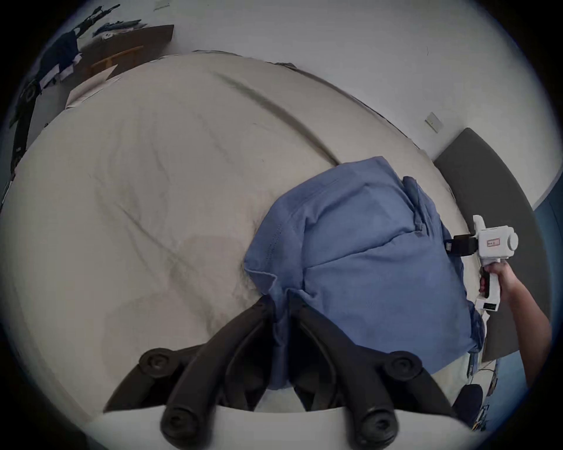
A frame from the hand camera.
range to the spot at <240, 125>: 0.219 metres.
range to the spot at <162, 211>: 0.126 metres.
range to the spot at <389, 153>: 0.405 metres.
range to the spot at <406, 111>: 0.751 metres.
range to the spot at <205, 175>: 0.159 metres.
range to the spot at <251, 194>: 0.166 metres.
